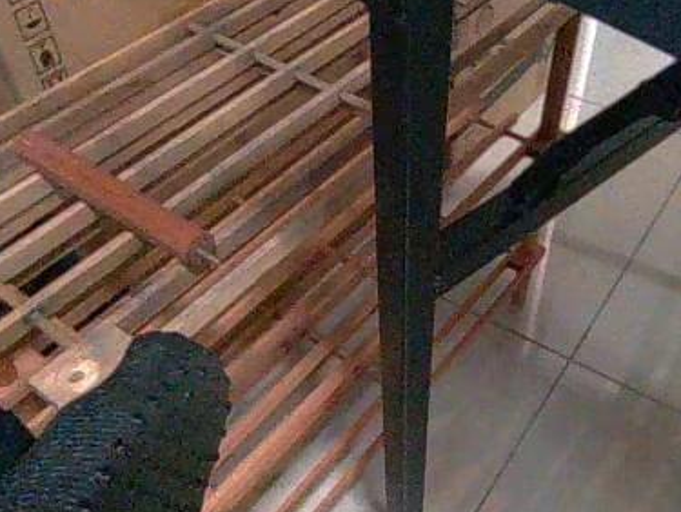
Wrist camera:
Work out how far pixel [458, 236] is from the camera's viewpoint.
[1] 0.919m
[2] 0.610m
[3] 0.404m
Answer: 3
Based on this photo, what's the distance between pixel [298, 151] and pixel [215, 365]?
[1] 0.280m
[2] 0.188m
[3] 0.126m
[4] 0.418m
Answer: 4
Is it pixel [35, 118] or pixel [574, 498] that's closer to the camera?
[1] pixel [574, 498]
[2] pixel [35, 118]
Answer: 2
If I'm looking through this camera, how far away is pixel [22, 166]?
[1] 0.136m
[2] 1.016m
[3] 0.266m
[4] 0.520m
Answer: 4
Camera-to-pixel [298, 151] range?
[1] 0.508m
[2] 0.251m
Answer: 1
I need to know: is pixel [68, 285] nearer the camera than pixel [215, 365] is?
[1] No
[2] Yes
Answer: 1
